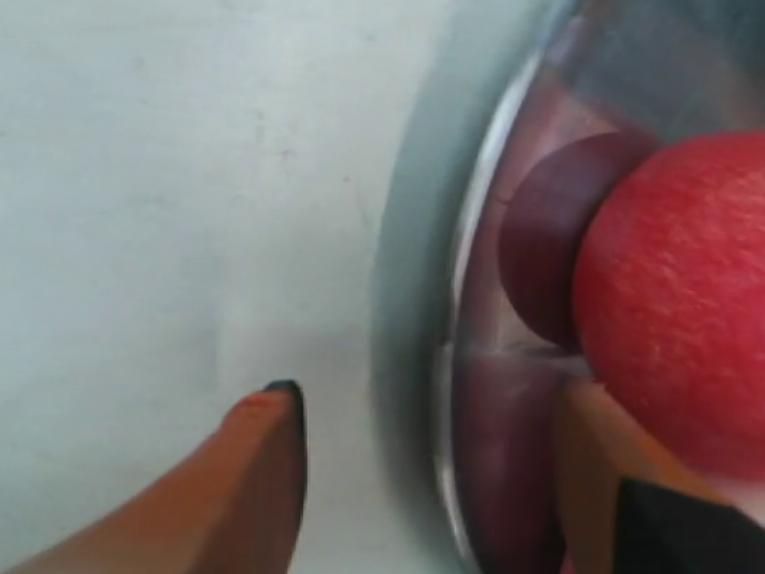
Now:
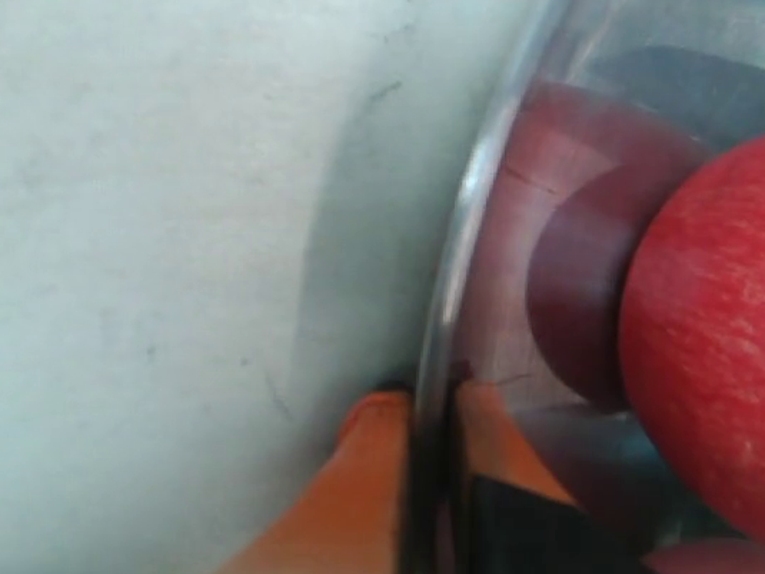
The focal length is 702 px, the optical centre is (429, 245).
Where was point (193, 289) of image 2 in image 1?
[319, 113]
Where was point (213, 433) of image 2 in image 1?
[317, 227]
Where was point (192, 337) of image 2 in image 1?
[313, 149]
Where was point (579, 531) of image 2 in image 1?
on the gripper
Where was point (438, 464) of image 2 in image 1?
on the gripper
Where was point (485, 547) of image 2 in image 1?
on the gripper
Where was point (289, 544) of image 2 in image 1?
on the gripper
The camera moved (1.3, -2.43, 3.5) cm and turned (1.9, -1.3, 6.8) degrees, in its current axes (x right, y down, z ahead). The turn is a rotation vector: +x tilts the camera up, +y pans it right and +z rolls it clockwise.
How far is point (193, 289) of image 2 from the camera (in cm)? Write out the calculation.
In image 1: (319, 113)
Lens distortion: small
Corrected for the turn = (319, 113) rotated by (-1.9, 1.3, -6.8) degrees = (322, 150)
Disparity in y = 150 - 289 = -139 px
Pixels from centre = 150 - 245 = -95 px
Depth = (focal length * move down - pixels from centre * move ahead) / disparity = (702 * (-2.43) - (-95) * 3.5) / (-139) = (-1705.86 - (-332.5)) / (-139) = -1373.36 / (-139) = 9.9 cm
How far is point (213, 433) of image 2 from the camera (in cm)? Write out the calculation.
In image 1: (317, 227)
Lens distortion: small
Corrected for the turn = (317, 227) rotated by (-1.9, 1.3, -6.8) degrees = (333, 263)
Disparity in y = 263 - 433 = -170 px
Pixels from centre = 263 - 245 = 18 px
Depth = (focal length * move down - pixels from centre * move ahead) / disparity = (702 * (-2.43) - 18 * 3.5) / (-170) = (-1705.86 - 63) / (-170) = -1768.86 / (-170) = 10.4 cm
